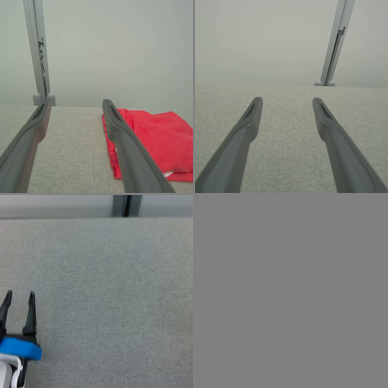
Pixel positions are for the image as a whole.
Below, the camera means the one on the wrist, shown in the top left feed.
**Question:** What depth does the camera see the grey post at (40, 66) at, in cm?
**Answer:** Roughly 55.3 centimetres

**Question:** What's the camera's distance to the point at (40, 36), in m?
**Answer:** Roughly 0.484 metres

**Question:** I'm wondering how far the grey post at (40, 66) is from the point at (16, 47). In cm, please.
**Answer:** Roughly 12.2 centimetres

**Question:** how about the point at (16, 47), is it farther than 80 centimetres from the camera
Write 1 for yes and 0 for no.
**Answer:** 0

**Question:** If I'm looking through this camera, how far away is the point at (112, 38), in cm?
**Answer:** Roughly 51.3 centimetres

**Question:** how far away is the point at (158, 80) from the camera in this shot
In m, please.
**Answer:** Roughly 0.623 metres

